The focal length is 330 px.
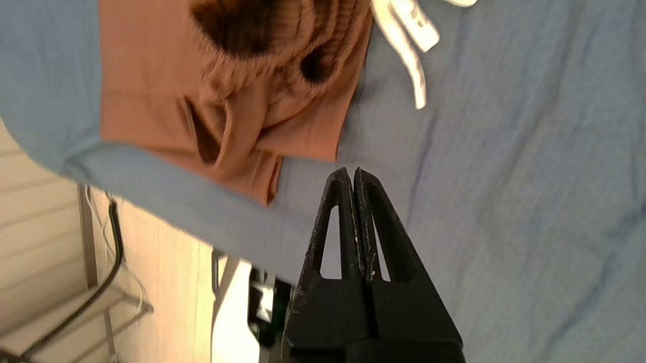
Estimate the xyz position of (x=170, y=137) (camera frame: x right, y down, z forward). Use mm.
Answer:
(-141, -40, 295)

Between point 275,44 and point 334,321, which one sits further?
point 275,44

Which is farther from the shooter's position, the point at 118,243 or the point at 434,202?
the point at 118,243

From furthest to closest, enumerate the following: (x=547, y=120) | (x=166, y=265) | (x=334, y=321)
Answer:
(x=166, y=265), (x=547, y=120), (x=334, y=321)

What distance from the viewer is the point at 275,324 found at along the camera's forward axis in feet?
2.877

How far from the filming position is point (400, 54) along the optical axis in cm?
21.5

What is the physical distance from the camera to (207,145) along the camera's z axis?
27.7cm

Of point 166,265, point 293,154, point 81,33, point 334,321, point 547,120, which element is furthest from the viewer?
point 166,265

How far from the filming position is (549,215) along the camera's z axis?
20.7 cm

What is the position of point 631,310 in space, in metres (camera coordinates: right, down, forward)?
(0.196, 0.082, 0.204)

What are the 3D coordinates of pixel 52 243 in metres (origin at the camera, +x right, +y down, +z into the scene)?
(-1.177, 0.267, 1.384)

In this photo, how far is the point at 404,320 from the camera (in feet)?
0.230

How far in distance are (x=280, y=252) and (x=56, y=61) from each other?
315 mm

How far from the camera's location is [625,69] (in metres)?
0.174

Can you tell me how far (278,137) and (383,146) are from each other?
7.9cm

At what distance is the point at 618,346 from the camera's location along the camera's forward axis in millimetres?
214

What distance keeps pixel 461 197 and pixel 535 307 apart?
0.096 m

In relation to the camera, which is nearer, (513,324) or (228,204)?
(513,324)

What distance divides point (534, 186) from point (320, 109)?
0.494ft

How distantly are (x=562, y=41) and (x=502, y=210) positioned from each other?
0.351 feet

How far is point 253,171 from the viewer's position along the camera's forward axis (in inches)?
10.91

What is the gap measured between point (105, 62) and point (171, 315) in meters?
1.397

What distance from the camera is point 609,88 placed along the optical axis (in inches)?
7.04
